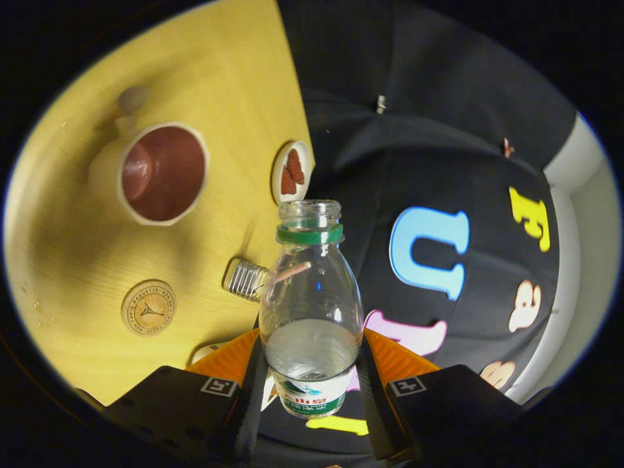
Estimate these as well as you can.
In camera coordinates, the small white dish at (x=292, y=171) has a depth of 0.600 meters.
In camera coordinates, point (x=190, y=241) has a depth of 0.299 meters.
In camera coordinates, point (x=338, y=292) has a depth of 0.097 meters.
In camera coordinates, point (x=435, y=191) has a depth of 0.699 meters.
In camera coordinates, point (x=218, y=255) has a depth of 0.377 meters.
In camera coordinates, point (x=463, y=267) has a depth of 0.573 meters.
